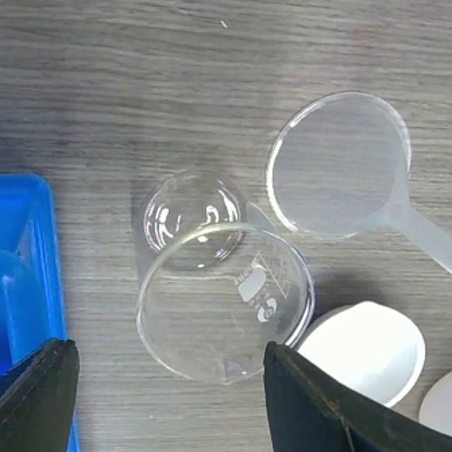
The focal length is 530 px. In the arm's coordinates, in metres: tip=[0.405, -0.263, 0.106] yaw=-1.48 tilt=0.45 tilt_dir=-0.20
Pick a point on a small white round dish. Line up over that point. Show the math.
Small white round dish: at (363, 343)
Where the gripper would land: (141, 239)
Error right in the image ≈ 0.103 m
Error up in the image ≈ -0.052 m
Image right, in the arm's axes = (cos(yaw), sin(yaw)) = (cos(-1.48), sin(-1.48)) = (0.091, -0.996)
Image up, in the arm's axes = (-sin(yaw), cos(yaw)) = (0.996, 0.091)
Move = error right * image right + error up * image up = 0.103 * (0.091, -0.996) + (-0.052) * (0.996, 0.091) = (-0.042, -0.107) m
New position = tip + move = (0.405, -0.263) + (-0.042, -0.107) = (0.363, -0.370) m
Distance to move = sqrt((-0.042)^2 + (-0.107)^2) = 0.115 m
Lined up before moving (within 0.02 m)? 0.115 >= 0.02, so no
